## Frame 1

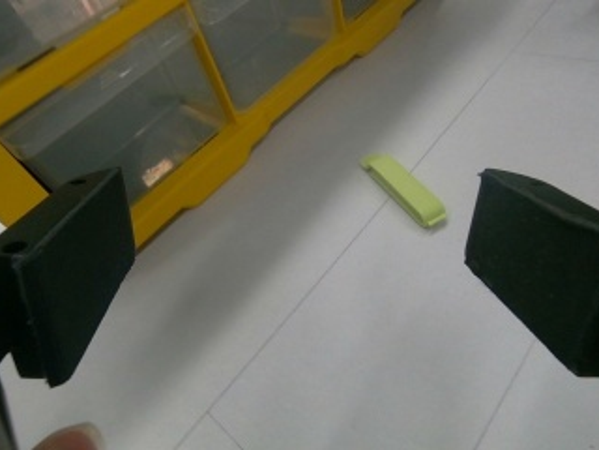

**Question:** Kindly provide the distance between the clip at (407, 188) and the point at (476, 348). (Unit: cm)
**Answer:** 8.8

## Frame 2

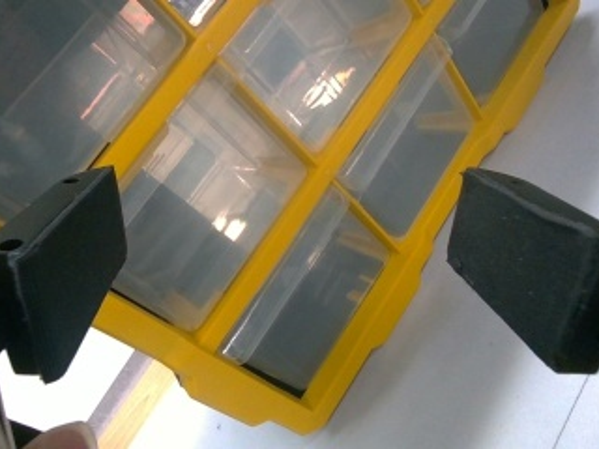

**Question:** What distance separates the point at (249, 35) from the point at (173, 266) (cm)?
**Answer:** 12.2

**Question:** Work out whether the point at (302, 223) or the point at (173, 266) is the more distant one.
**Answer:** point at (302, 223)

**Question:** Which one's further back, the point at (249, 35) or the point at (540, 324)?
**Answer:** point at (249, 35)

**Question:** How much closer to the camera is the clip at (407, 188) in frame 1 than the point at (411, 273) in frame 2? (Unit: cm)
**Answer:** 6.3

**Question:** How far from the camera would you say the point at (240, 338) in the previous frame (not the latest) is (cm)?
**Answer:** 20.0

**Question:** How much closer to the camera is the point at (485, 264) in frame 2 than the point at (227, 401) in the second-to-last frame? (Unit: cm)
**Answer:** 8.8

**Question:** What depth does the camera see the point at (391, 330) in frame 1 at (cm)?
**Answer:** 18.5

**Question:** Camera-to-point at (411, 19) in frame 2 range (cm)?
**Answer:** 26.1

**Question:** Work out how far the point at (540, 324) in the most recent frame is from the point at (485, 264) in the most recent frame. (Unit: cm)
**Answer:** 1.7

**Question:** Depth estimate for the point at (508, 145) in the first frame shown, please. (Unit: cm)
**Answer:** 24.0

